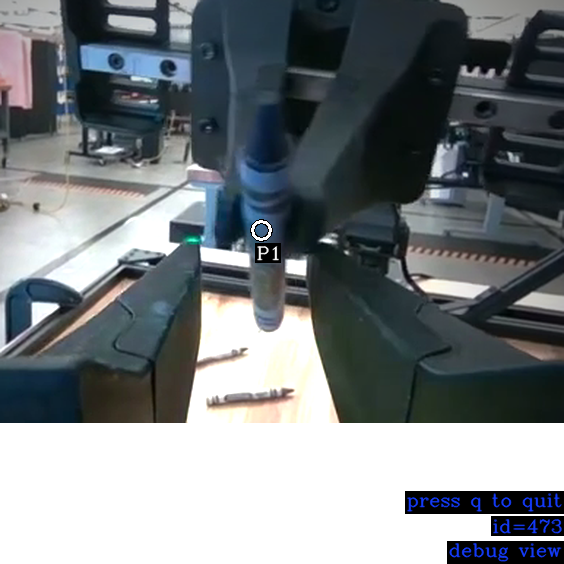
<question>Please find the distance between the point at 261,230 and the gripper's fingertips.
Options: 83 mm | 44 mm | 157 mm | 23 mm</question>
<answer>23 mm</answer>
